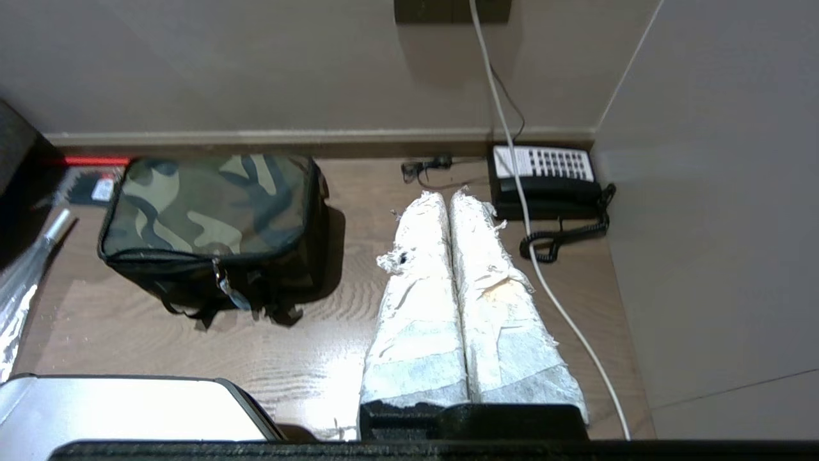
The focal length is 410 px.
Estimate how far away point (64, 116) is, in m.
0.817
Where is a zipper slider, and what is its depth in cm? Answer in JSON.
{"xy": [240, 301], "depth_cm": 68.7}
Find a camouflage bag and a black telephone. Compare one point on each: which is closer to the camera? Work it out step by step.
Camouflage bag: pixel (214, 231), depth ≈ 63.1 cm
Black telephone: pixel (567, 196), depth ≈ 79.0 cm
Depths: 63.1 < 79.0
Closer to the camera: camouflage bag
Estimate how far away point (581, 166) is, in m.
0.848
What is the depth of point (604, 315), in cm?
73.1
